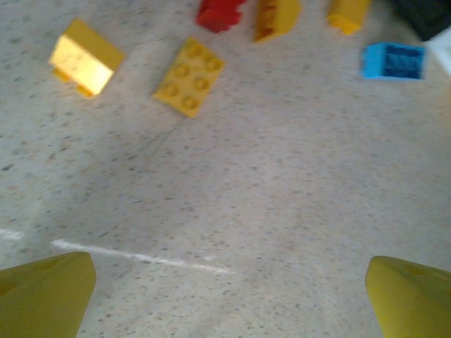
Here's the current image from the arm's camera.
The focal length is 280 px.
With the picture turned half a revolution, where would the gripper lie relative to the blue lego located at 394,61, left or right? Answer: right
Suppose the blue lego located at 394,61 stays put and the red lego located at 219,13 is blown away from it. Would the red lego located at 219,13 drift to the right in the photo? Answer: no
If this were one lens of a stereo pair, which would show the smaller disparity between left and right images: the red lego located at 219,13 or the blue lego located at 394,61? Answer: the blue lego
